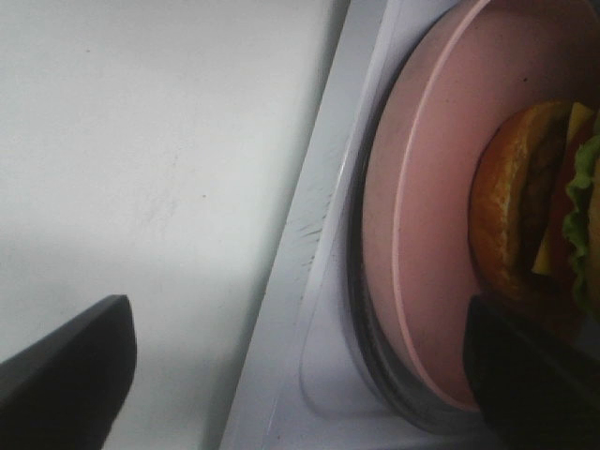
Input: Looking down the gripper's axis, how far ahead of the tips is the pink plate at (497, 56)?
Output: 5.9 inches
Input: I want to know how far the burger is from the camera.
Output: 8.8 inches
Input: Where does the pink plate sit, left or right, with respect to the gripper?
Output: right
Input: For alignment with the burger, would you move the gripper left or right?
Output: right
